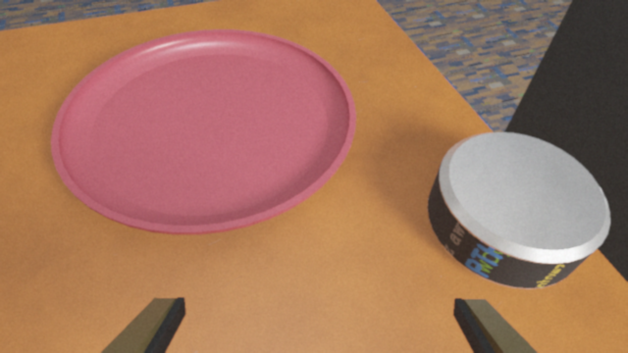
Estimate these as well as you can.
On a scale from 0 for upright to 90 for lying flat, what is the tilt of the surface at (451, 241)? approximately 0°
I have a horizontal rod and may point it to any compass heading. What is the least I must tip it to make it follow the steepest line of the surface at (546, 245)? approximately 2°
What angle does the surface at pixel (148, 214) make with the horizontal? approximately 20°
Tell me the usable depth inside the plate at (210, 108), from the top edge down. approximately 1 centimeter
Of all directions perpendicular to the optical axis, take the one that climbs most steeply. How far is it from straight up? approximately 50°
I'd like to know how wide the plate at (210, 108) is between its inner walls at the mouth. approximately 18 centimeters
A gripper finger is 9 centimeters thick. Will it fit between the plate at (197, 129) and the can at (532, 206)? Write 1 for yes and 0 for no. 0
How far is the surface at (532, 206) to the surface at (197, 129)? approximately 20 centimeters
